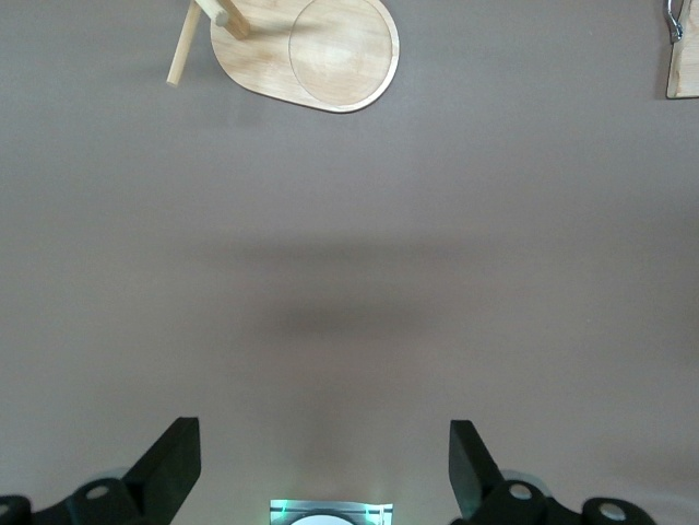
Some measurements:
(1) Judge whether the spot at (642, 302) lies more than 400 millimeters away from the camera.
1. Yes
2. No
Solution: 1. Yes
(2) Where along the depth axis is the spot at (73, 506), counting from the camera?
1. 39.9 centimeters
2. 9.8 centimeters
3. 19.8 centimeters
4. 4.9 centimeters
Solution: 2. 9.8 centimeters
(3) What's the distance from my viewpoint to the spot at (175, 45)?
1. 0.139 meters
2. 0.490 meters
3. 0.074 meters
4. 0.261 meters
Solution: 2. 0.490 meters
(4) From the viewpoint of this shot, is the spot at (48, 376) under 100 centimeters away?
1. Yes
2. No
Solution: 1. Yes
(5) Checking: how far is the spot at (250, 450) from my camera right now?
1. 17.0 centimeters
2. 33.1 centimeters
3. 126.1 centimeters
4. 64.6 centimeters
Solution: 4. 64.6 centimeters
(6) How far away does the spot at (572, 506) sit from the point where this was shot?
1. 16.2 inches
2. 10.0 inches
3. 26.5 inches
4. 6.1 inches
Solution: 3. 26.5 inches
